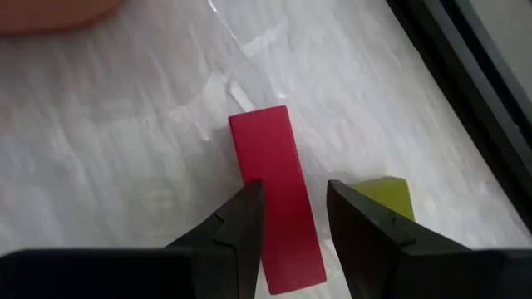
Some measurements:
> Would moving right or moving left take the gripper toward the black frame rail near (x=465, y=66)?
right
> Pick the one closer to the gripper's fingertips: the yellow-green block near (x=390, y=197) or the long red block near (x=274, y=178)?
long red block
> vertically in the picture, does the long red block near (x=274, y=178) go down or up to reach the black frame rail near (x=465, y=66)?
up
